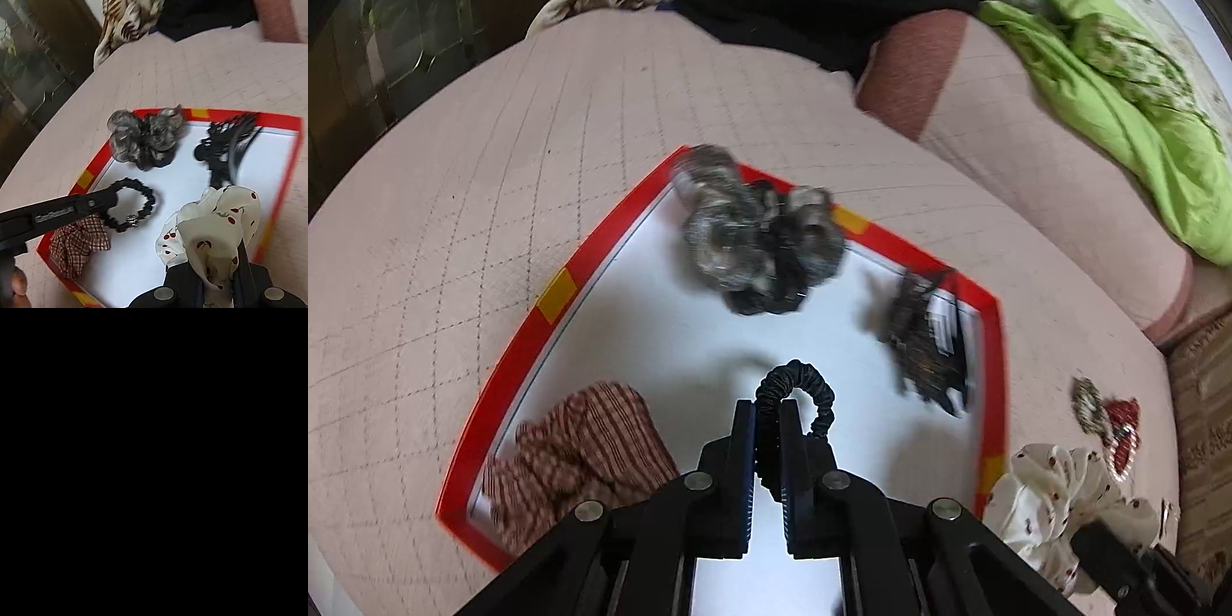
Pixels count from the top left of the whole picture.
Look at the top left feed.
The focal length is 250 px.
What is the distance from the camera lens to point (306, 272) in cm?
15.8

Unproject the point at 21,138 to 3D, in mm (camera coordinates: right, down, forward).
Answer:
(-585, -79, 1006)

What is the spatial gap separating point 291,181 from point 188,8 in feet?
1.777

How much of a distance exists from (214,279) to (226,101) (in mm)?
306

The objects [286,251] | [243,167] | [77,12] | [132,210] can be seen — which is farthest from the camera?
[77,12]

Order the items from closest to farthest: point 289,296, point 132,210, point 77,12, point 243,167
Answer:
1. point 289,296
2. point 243,167
3. point 132,210
4. point 77,12

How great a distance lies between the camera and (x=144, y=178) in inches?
12.55

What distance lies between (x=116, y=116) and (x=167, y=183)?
112 millimetres

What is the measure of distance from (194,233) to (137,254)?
0.556ft

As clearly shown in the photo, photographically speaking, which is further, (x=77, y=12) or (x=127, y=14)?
(x=77, y=12)

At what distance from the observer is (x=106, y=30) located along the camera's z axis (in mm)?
791

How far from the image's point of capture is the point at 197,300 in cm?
7.5

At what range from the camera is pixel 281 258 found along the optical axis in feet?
0.586

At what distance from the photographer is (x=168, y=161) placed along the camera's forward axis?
0.312 metres

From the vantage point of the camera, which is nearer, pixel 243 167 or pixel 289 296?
pixel 289 296

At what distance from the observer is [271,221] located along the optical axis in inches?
7.64

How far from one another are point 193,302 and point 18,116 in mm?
1111

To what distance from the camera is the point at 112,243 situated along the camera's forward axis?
0.898 feet

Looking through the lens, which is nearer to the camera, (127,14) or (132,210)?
(132,210)

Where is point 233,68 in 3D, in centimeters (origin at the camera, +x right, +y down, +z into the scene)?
(13.5, -15.4, 41.8)

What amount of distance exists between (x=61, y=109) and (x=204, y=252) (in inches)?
29.17

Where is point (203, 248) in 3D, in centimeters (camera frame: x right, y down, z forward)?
(1.9, 3.8, 9.7)

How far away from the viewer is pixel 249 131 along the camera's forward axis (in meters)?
0.271
